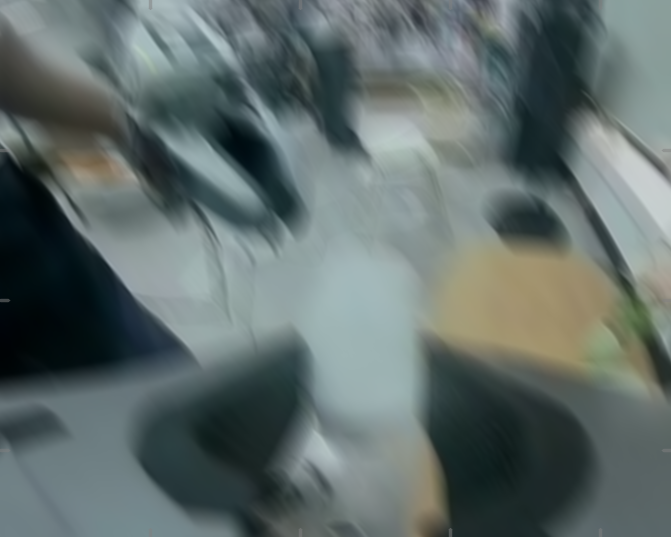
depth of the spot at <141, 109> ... 0.17 m
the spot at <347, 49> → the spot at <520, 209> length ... 1.59 m
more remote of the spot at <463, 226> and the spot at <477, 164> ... the spot at <477, 164>
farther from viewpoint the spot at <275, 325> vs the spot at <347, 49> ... the spot at <347, 49>
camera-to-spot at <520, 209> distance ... 1.44 m
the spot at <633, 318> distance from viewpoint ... 0.37 m
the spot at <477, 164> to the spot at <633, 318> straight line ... 1.82 m
